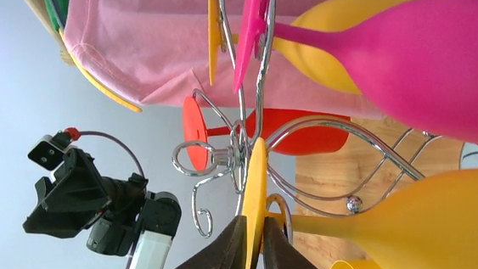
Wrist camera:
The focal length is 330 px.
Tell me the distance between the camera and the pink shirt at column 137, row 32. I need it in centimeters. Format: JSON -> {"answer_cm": 32.8}
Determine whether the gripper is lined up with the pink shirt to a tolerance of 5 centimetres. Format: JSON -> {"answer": false}
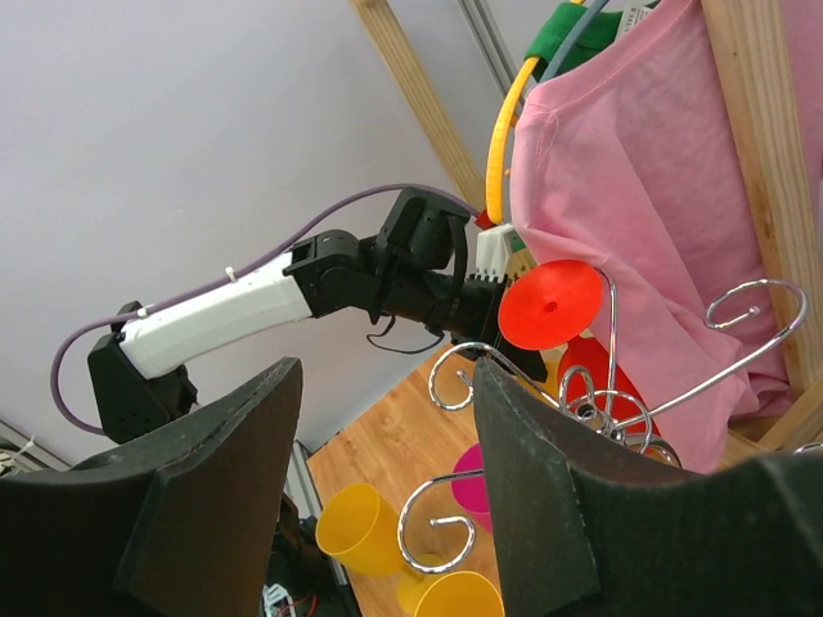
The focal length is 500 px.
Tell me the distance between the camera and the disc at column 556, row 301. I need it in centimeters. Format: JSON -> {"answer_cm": 34.3}
